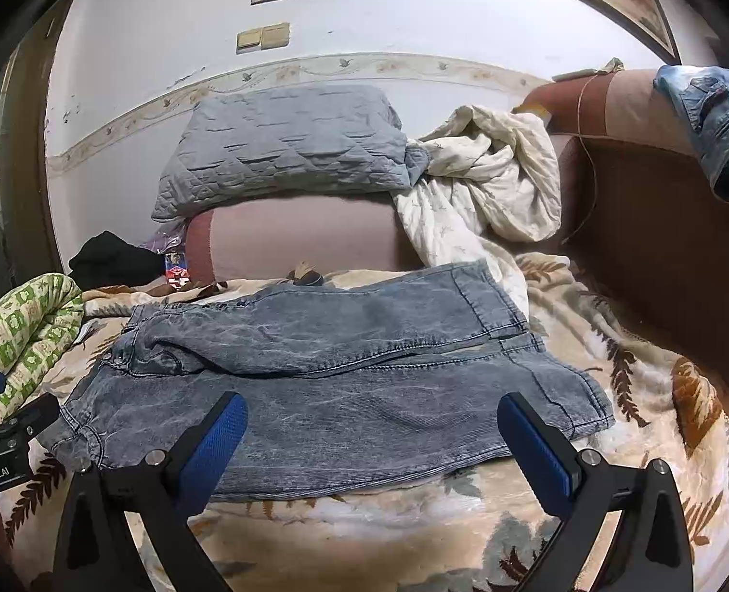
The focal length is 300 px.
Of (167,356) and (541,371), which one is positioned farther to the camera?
(167,356)

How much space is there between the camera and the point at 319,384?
305 mm

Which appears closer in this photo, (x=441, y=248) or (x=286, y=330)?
(x=286, y=330)

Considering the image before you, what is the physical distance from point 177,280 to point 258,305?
330 millimetres

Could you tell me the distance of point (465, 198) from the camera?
565 mm

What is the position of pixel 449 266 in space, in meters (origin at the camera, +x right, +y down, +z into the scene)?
(0.138, -0.048, 0.464)

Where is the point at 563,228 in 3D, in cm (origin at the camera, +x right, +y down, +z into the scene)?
(47.9, -17.0, 58.3)

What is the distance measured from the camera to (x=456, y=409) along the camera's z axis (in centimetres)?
25.0

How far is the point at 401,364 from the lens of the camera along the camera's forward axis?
323 mm

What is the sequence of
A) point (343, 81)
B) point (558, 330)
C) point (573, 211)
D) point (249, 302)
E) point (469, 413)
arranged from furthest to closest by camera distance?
point (343, 81) > point (573, 211) > point (249, 302) > point (558, 330) > point (469, 413)

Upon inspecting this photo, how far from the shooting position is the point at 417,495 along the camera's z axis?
0.583 ft

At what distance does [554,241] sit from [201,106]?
0.989 metres

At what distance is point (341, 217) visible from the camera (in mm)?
590

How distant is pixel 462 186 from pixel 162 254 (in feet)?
2.345

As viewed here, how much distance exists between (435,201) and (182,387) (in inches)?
20.72

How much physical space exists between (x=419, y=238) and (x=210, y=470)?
50.1cm

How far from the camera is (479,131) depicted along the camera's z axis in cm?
58.7

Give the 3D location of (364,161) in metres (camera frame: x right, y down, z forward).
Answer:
(-0.001, -0.264, 0.536)

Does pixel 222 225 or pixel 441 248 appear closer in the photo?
pixel 441 248

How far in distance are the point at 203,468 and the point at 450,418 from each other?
0.728 ft

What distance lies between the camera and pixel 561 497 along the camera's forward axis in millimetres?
51

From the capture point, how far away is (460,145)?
54.3 cm

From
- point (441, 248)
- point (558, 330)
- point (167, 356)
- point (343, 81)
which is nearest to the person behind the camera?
point (167, 356)
